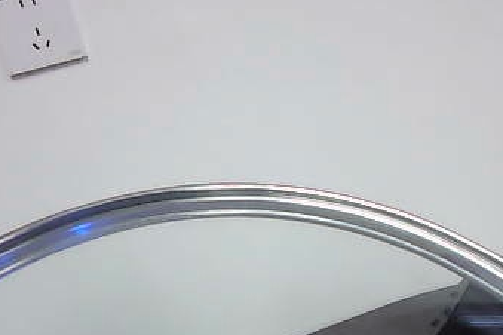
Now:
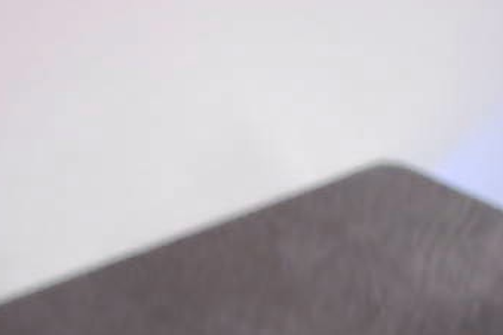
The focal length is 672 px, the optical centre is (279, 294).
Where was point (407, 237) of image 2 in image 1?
out of view
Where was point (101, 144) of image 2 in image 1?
[387, 197]
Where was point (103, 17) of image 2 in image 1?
[391, 94]
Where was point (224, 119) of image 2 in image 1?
[497, 166]
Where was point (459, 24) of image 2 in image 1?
out of view
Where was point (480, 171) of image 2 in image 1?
out of view
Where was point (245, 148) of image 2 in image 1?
out of view
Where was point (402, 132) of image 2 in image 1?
out of view
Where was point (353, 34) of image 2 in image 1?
out of view
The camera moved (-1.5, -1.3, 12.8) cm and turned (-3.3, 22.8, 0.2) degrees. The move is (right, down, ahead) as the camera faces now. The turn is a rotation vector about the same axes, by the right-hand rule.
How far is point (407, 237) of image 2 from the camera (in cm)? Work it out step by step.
In image 1: out of view, so can't triangulate
Estimated depth ≈ 102.8 cm
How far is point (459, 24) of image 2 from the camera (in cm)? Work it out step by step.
In image 1: out of view, so can't triangulate
Estimated depth ≈ 123.7 cm
